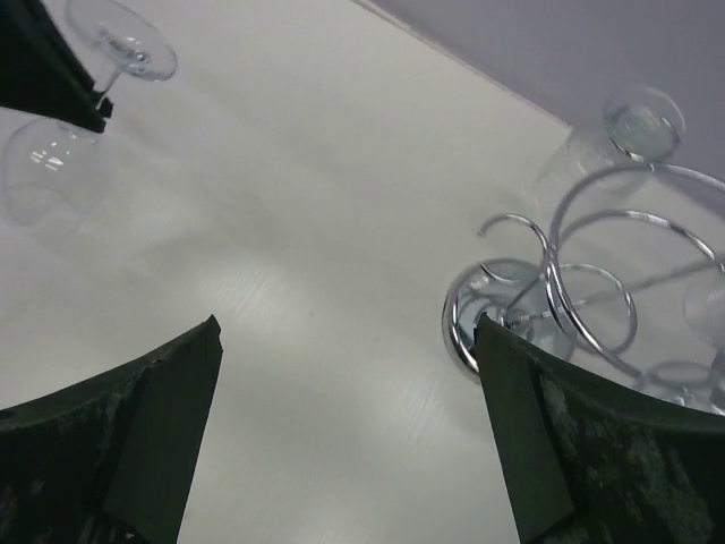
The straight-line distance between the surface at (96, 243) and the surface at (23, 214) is 0.09 m.
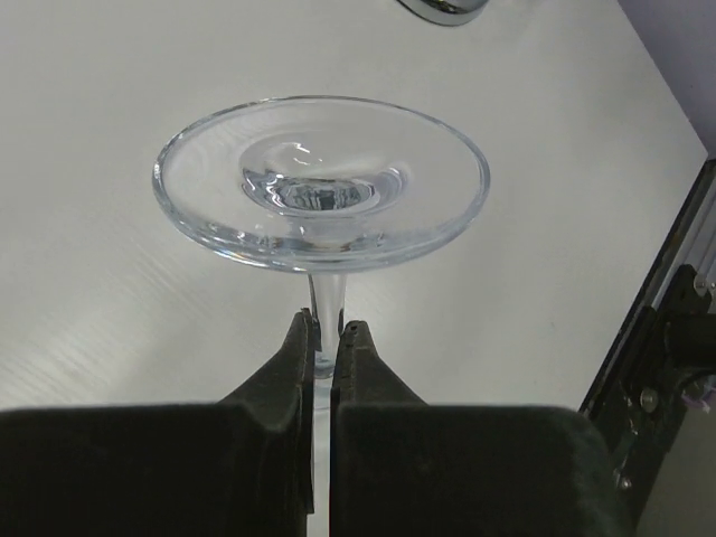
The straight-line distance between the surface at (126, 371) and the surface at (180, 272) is 0.07 m.
